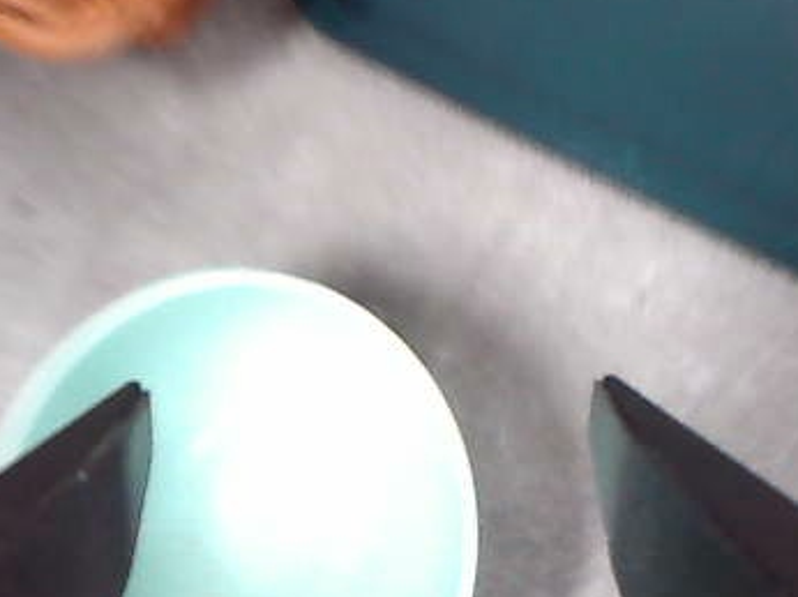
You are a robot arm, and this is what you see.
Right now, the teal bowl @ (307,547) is 7.1 inches from the gripper tips.
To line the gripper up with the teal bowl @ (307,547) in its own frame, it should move 0.7 inches left and 5.1 inches down.
